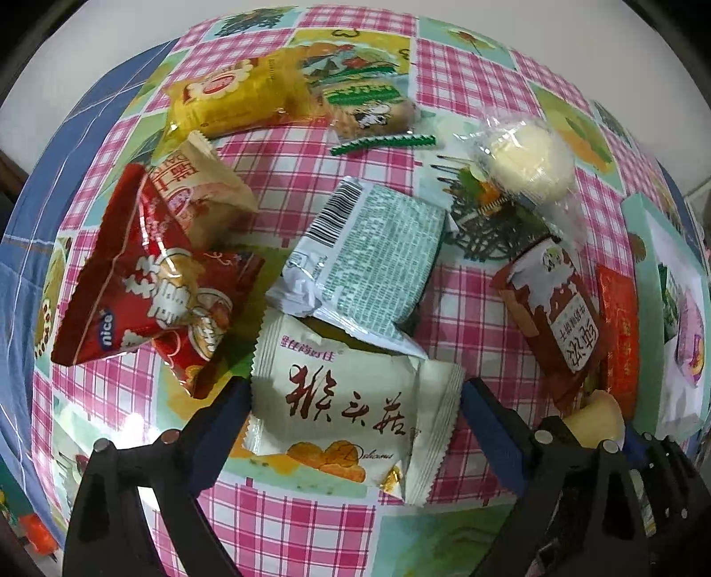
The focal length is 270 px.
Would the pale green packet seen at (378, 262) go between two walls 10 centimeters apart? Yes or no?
yes
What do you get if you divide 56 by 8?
Dividing 56 by 8 gives 7.
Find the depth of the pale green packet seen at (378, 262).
10.1 centimeters
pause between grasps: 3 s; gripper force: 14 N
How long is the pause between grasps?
The pause between grasps is 3 seconds.
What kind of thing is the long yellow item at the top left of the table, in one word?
Packet
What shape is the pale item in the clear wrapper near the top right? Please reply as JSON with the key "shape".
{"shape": "round"}
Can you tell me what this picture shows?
A black two-fingered gripper reaches over a table with a pink checked cloth, where assorted wrapped snacks are spread out and one cream packet lies between its fingers.
